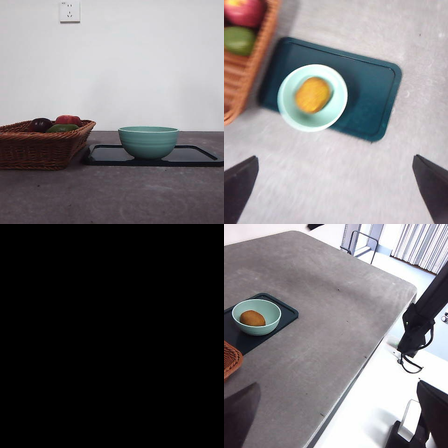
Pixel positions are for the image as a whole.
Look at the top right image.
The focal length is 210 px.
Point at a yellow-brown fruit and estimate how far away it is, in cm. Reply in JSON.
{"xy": [237, 40], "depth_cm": 40.2}
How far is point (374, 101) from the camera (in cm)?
41.0
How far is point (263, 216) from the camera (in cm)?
39.9
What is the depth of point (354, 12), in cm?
45.0
